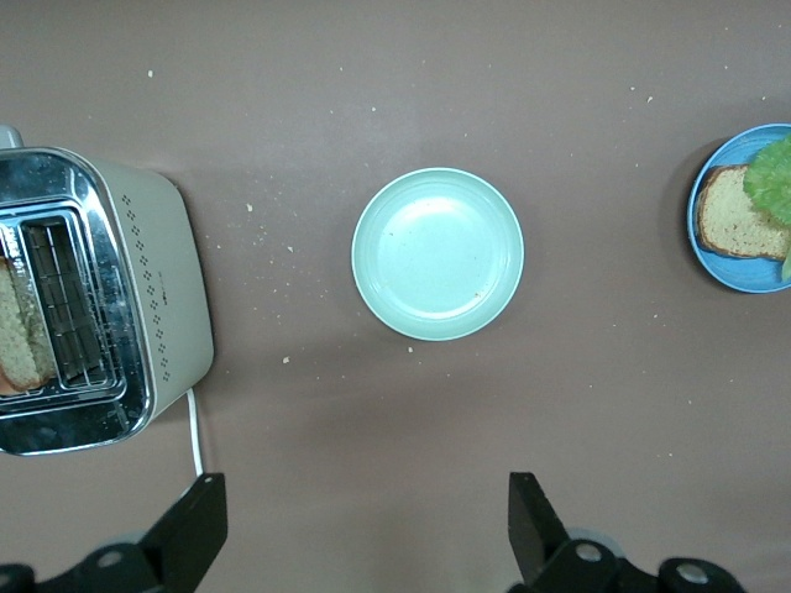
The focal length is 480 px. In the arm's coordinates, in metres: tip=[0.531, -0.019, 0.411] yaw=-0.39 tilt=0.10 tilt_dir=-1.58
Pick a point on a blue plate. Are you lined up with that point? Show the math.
Blue plate: pixel (438, 247)
Spot straight below the gripper: (377, 293)
Offset right in the picture ≈ 0.073 m
Offset up in the picture ≈ 0.052 m
Picture right, in the arm's axes = (cos(yaw), sin(yaw)) = (cos(-0.39), sin(-0.39)) = (0.925, -0.380)
Picture up, in the arm's axes = (-sin(yaw), cos(yaw)) = (0.380, 0.925)
Move = offset right × picture right + offset up × picture up = 0.073 × (0.925, -0.380) + 0.052 × (0.380, 0.925) = (0.087, 0.020) m
New position = tip + move = (0.531, -0.019) + (0.087, 0.020) = (0.618, 0.001) m
Length of the move = √(0.087² + 0.020²) = 0.089 m
Lined up (within 0.02 m)? 0.089 ≥ 0.02, so no
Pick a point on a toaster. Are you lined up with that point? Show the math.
Toaster: pixel (97, 240)
Spot straight below the gripper: (377, 293)
Offset right in the picture ≈ -0.218 m
Offset up in the picture ≈ 0.077 m
Picture right, in the arm's axes = (cos(yaw), sin(yaw)) = (cos(-0.39), sin(-0.39)) = (0.925, -0.380)
Picture up, in the arm's axes = (-sin(yaw), cos(yaw)) = (0.380, 0.925)
Move = offset right × picture right + offset up × picture up = -0.218 × (0.925, -0.380) + 0.077 × (0.380, 0.925) = (-0.172, 0.154) m
New position = tip + move = (0.531, -0.019) + (-0.172, 0.154) = (0.359, 0.135) m
Length of the move = √((-0.172)² + 0.154²) = 0.231 m
Lined up (within 0.02 m)? 0.231 ≥ 0.02, so no
